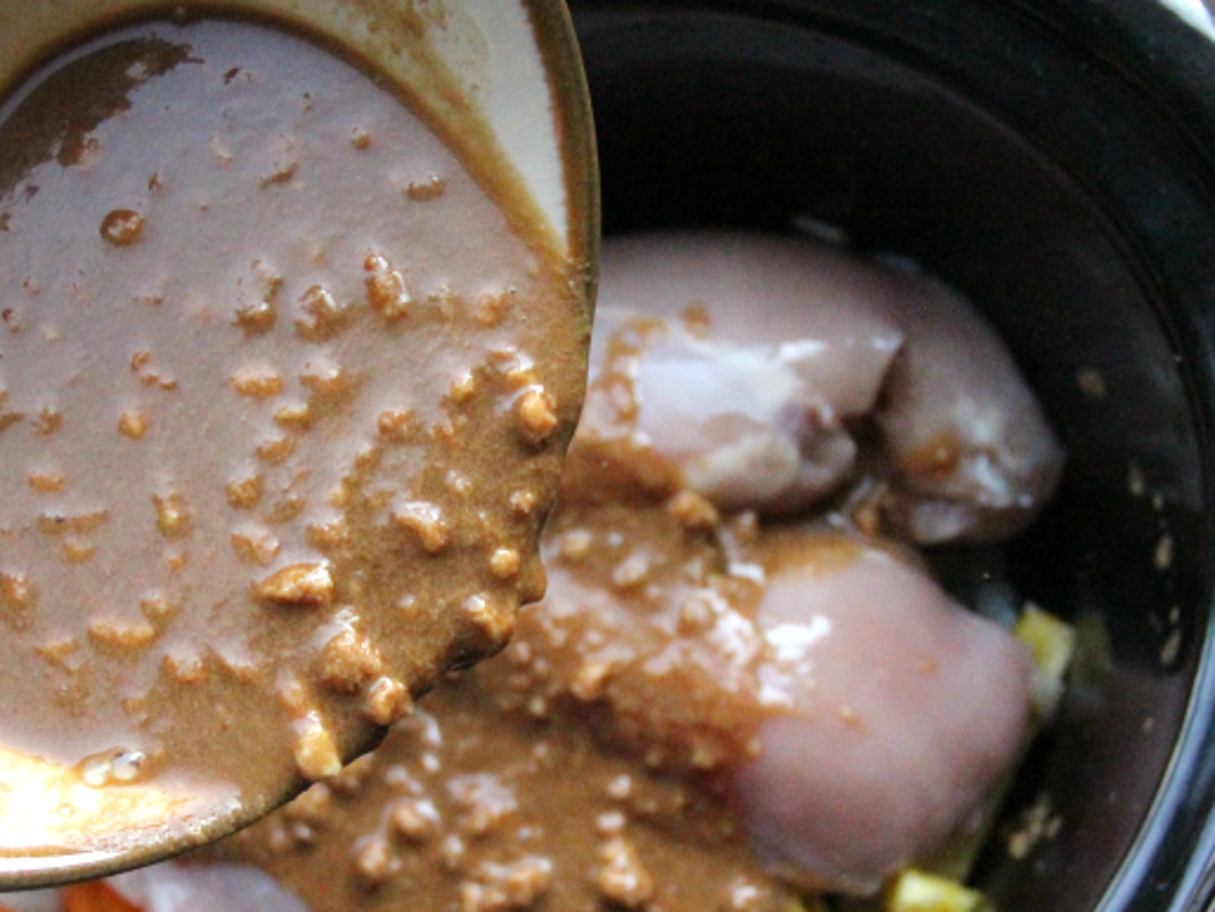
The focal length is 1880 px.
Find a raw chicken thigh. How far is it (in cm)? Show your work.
Pixel: (807, 386)
Edges: (599, 334), (1062, 452)
Size in the image = sqrt((1062 - 599)^2 + (452 - 334)^2) = 478 px
Actual size ≈ 9.5 cm
Depth = focal length * actual size / size in the image = 1880 * 9.5 / 478 = 37.4 cm
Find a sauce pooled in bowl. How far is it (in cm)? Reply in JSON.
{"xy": [192, 417], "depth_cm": 27.8}
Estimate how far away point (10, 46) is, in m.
0.294
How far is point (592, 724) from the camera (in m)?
0.352
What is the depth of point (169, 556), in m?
0.277
